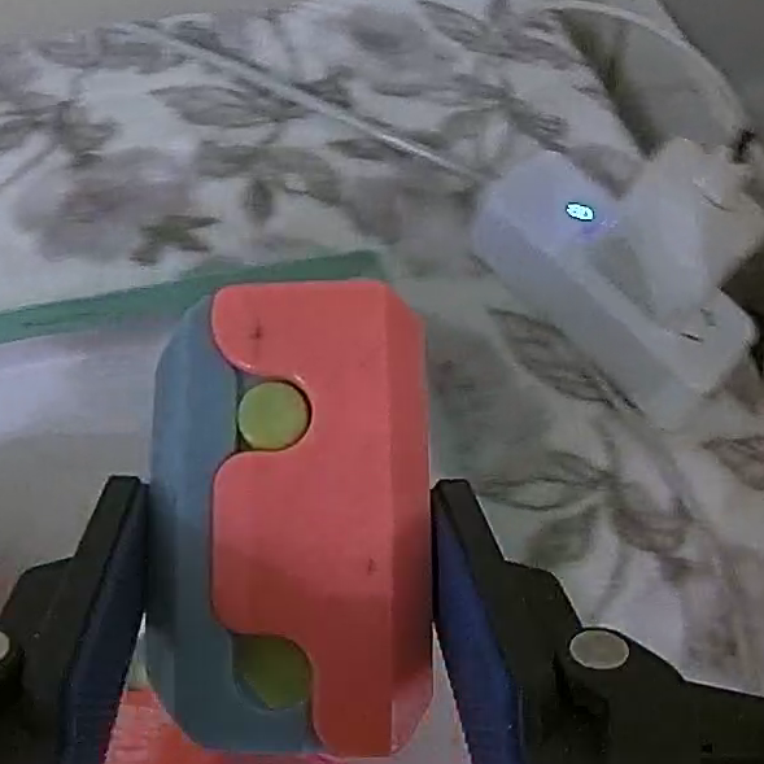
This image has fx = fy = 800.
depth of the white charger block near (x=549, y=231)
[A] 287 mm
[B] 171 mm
A

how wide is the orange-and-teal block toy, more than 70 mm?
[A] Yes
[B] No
B

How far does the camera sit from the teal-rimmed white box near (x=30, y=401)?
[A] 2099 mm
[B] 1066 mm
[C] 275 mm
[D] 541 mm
C

